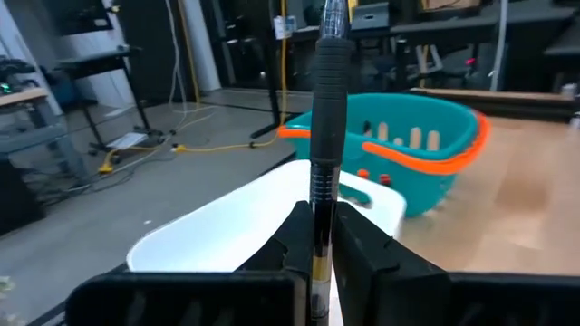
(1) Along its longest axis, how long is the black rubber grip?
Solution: 4.0 centimeters
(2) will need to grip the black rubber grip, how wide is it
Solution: 1.1 centimeters
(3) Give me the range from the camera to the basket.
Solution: 42.1 centimeters
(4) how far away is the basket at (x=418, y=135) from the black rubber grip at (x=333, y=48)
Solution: 37.0 centimeters
